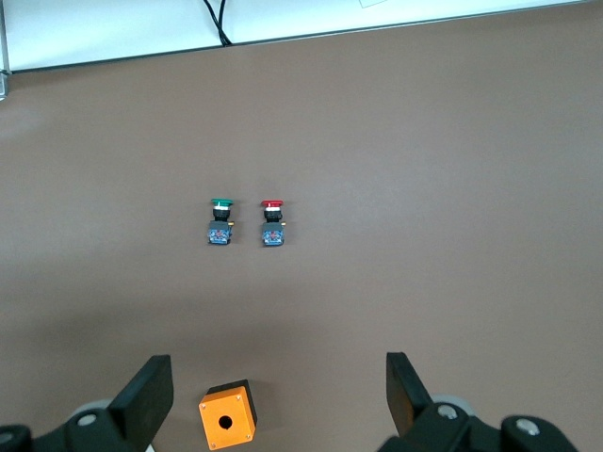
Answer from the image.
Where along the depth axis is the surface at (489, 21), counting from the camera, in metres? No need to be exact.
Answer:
~0.65m
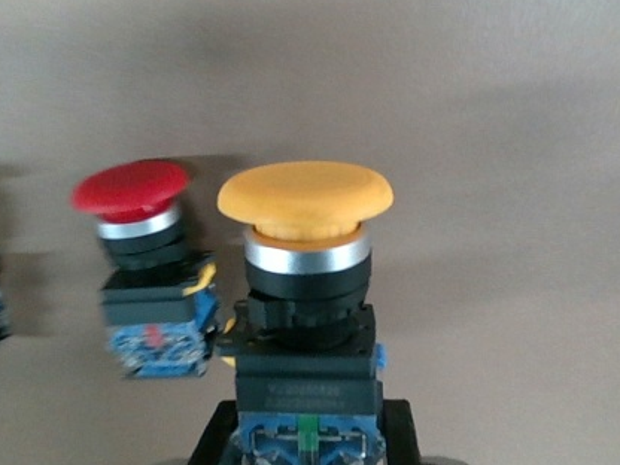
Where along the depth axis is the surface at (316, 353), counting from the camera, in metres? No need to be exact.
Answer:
~0.14m
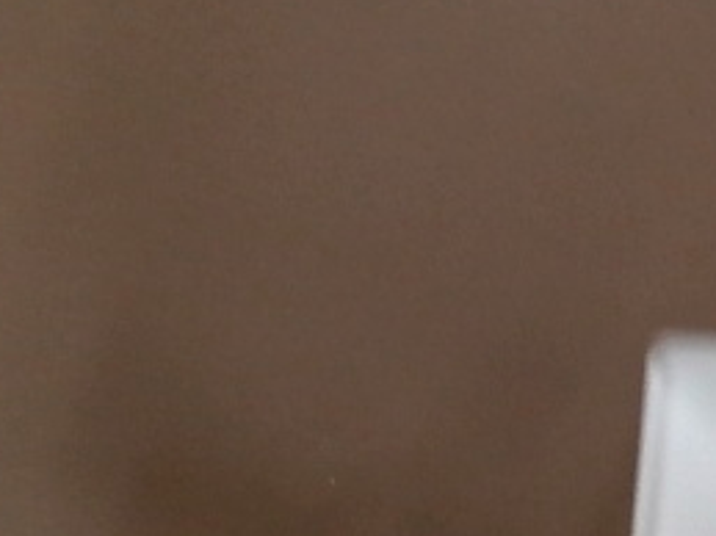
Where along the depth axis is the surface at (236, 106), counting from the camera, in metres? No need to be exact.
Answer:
~0.44m
